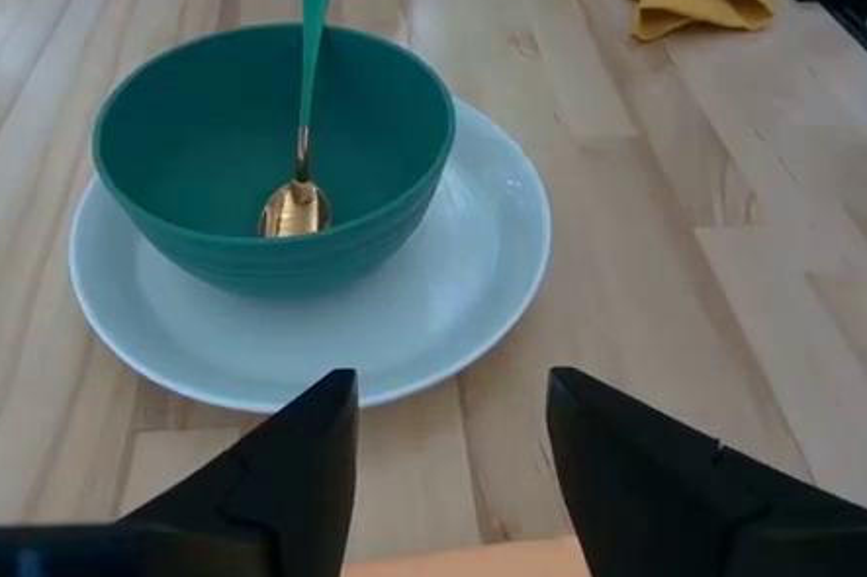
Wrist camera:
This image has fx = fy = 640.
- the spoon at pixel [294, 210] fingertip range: 21 centimeters.
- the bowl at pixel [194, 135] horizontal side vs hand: Left.
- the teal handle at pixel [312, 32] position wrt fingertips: Left 5 centimeters, then up 7 centimeters, then forward 23 centimeters.
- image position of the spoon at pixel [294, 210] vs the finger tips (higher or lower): Higher.
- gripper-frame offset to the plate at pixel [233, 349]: Left 8 centimeters, then down 6 centimeters, then forward 16 centimeters.
